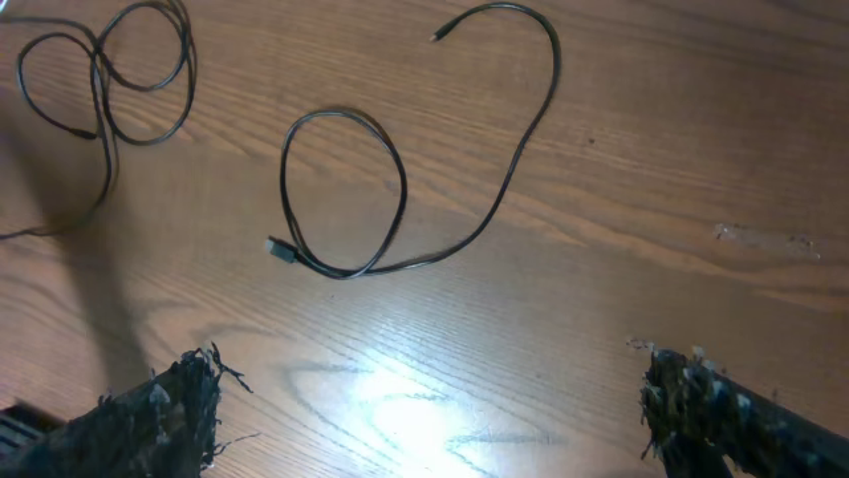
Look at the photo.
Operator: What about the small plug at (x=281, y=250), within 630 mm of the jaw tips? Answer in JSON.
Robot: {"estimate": true}
